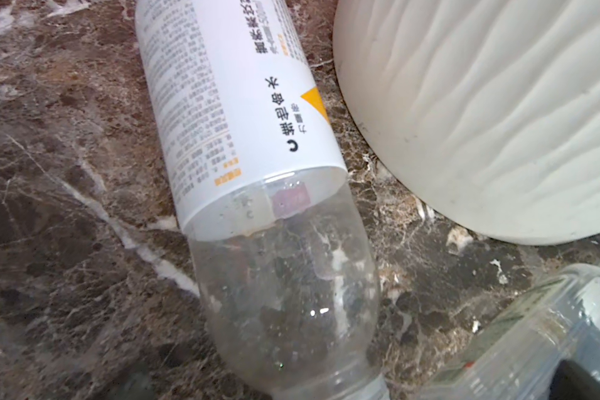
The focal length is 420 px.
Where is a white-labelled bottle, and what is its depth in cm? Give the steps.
Location: (253, 159)
Edges: (187, 237), (349, 191)
Size in pixels = sqrt((349 - 187)^2 + (237 - 191)^2) = 168 px
True size: about 5.9 cm
Distance from the camera = focal length * true size / size in pixels = 420 * 5.9 / 168 = 14.8 cm
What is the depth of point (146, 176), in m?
0.19
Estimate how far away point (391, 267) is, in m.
0.21
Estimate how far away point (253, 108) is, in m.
0.15
